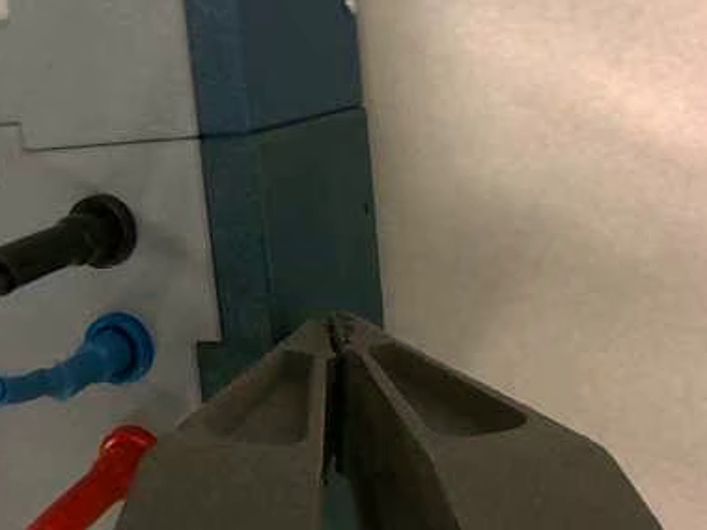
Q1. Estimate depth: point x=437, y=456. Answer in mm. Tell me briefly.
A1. Close to 86 millimeters.

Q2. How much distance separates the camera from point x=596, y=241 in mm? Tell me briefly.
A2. Somewhere near 203 millimeters.

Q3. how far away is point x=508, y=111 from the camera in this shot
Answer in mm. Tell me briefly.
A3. About 201 millimeters.

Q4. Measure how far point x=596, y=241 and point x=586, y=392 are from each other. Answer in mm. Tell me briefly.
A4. 40 millimeters or so.

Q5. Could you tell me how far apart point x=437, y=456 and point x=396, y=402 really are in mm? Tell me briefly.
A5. About 14 millimeters.

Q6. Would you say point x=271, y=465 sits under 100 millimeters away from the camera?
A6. Yes

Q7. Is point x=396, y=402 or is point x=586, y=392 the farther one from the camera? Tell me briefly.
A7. Point x=586, y=392, I'd say.

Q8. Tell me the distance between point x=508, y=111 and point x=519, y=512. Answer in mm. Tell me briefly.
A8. Approximately 140 millimeters.

